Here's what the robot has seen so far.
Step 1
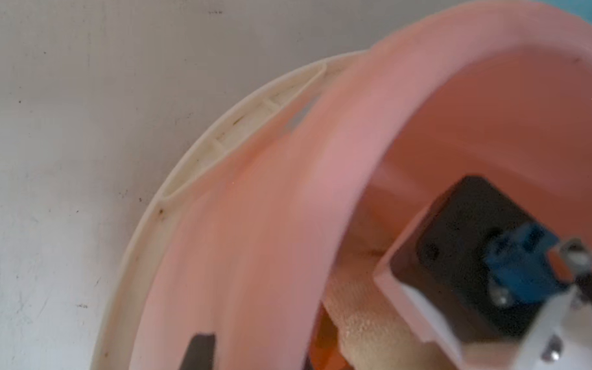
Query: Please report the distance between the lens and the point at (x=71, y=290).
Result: 261 mm
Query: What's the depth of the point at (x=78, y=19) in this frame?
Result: 268 mm
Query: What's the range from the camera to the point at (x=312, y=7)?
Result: 350 mm
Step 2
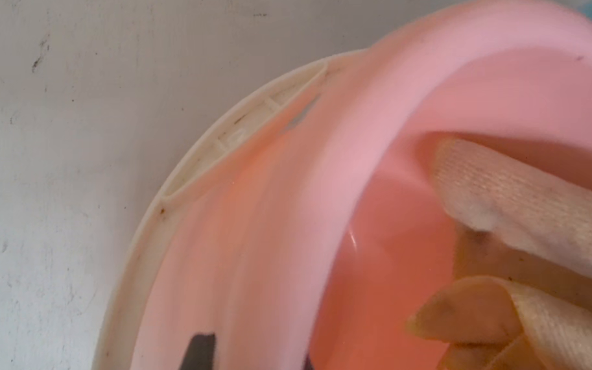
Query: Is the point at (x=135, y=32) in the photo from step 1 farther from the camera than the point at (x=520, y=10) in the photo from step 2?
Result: Yes
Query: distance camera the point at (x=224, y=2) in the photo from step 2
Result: 307 mm
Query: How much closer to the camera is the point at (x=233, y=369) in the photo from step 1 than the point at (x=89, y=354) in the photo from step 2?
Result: 187 mm
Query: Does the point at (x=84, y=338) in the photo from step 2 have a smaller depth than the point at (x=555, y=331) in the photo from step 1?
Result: No
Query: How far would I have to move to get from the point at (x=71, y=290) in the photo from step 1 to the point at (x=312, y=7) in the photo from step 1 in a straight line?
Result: 263 mm
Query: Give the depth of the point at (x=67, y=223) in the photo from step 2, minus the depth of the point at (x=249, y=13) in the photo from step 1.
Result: -63 mm
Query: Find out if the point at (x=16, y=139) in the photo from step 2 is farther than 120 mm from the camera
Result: Yes
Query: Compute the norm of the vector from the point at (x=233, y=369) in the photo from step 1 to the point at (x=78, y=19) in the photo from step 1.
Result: 271 mm
